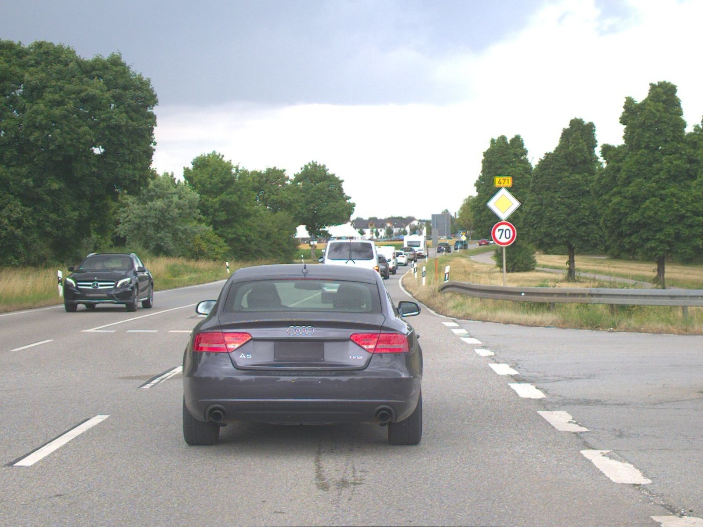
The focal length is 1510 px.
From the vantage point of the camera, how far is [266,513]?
28.8 ft

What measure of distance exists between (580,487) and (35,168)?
52.6 metres

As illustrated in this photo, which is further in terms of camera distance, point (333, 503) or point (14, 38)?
point (14, 38)

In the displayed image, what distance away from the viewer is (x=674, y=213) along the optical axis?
71992 millimetres

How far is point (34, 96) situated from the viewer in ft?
200

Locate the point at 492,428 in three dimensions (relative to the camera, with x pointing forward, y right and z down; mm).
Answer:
(12947, 1216, 1410)

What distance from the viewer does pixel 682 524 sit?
8.32 meters

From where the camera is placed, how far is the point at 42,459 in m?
10.9

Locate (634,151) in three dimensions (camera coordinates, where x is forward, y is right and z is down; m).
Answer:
(74.53, 14.06, -5.52)

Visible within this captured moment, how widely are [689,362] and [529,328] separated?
932 centimetres

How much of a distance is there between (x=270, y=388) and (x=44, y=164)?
170 ft

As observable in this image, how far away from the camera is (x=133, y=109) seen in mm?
61677

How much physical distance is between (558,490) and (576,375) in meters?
9.12

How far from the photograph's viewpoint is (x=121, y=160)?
61884mm

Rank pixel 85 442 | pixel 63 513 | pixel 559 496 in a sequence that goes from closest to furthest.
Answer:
1. pixel 63 513
2. pixel 559 496
3. pixel 85 442

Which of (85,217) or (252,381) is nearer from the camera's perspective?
(252,381)

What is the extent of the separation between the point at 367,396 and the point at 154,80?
2137 inches

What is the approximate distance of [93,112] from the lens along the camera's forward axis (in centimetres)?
6040

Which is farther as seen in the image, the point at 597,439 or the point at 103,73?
the point at 103,73

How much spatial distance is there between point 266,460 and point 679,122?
65.3m

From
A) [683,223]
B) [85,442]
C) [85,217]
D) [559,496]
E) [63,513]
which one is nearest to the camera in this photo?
[63,513]

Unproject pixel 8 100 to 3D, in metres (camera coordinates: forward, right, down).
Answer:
(60.27, -13.71, -6.48)

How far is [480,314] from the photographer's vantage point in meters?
33.8
